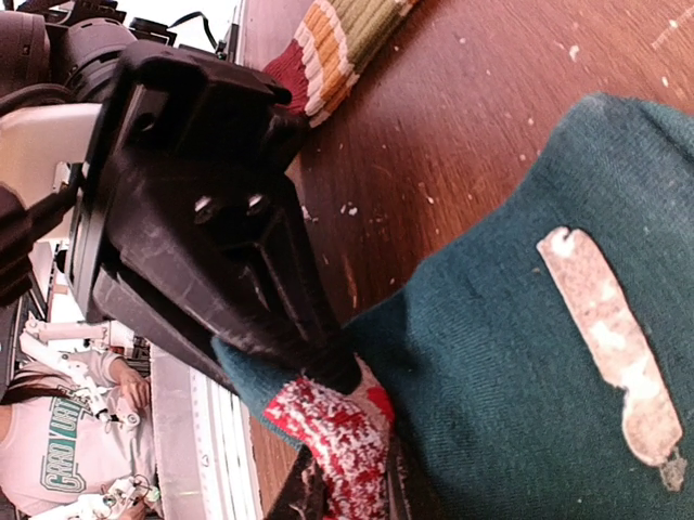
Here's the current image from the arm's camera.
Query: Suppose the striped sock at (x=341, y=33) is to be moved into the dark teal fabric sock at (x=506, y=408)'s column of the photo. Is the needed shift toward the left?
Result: no
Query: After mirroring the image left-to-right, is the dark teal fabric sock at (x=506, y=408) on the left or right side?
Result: left
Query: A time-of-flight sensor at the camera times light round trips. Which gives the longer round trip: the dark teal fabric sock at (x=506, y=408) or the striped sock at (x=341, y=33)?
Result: the striped sock
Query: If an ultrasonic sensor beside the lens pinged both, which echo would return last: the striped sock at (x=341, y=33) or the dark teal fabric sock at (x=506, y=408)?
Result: the striped sock
